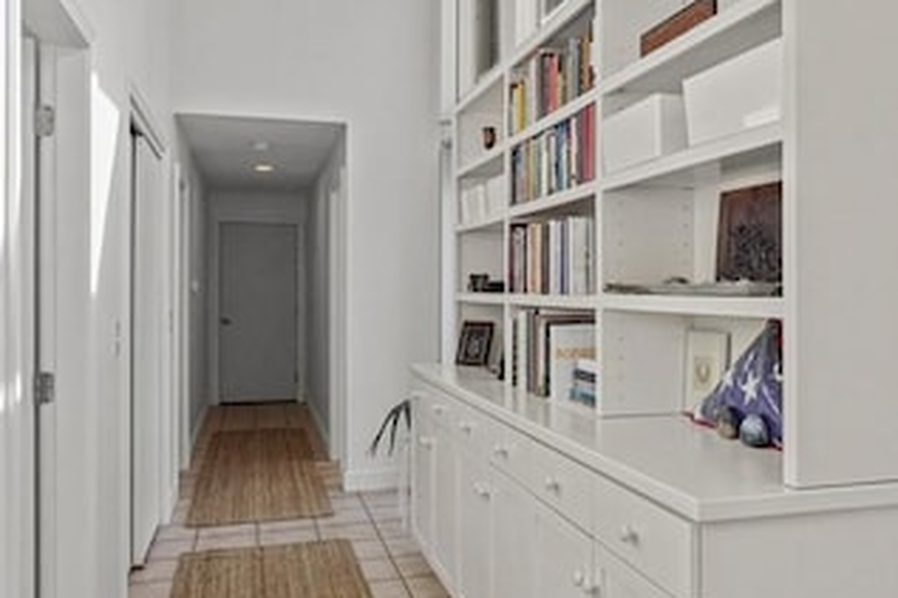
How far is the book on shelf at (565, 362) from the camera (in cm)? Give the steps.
Opposite edges: (570, 321), (569, 399)
Real size ≈ 24.2 cm
Size in pixels = sqrt((570 - 569)^2 + (399 - 321)^2) = 78 px
Focal length ≈ 880 px
Distance = focal length * real size / size in pixels = 880 * 24.2 / 78 = 273.0 cm
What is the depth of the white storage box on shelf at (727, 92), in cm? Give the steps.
Opposite edges: (780, 39), (689, 145)
Real size ≈ 28.9 cm
Size in pixels = sqrt((780 - 689)^2 + (145 - 39)^2) = 140 px
Distance = focal length * real size / size in pixels = 880 * 28.9 / 140 = 181.7 cm
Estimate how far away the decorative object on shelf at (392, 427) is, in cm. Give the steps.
Opposite edges: (410, 399), (372, 456)
Real size ≈ 40.1 cm
Size in pixels = sqrt((410 - 372)^2 + (456 - 399)^2) = 69 px
Distance = focal length * real size / size in pixels = 880 * 40.1 / 69 = 511.4 cm
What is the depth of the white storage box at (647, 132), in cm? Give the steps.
Opposite edges: (599, 146), (684, 116)
Real size ≈ 22.2 cm
Size in pixels = sqrt((684 - 599)^2 + (146 - 116)^2) = 90 px
Distance = focal length * real size / size in pixels = 880 * 22.2 / 90 = 217.1 cm
